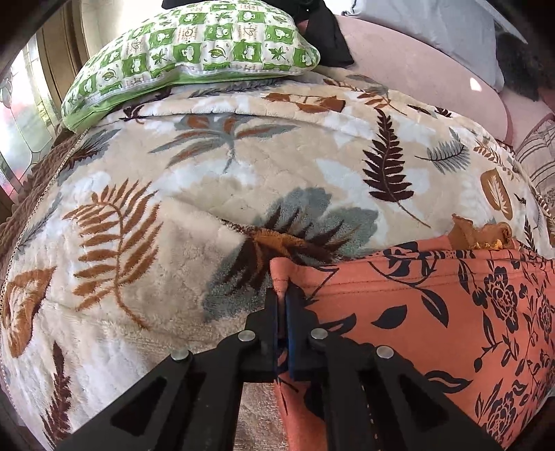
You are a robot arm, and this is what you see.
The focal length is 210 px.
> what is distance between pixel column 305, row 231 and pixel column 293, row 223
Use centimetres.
1.2 cm
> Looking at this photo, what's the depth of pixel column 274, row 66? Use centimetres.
26.7 cm
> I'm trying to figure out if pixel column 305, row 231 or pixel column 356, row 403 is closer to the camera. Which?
pixel column 356, row 403
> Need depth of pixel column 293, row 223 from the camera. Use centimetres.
16.7 cm
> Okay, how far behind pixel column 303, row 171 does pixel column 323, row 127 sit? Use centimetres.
4.6 cm
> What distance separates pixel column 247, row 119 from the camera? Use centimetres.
25.0 cm
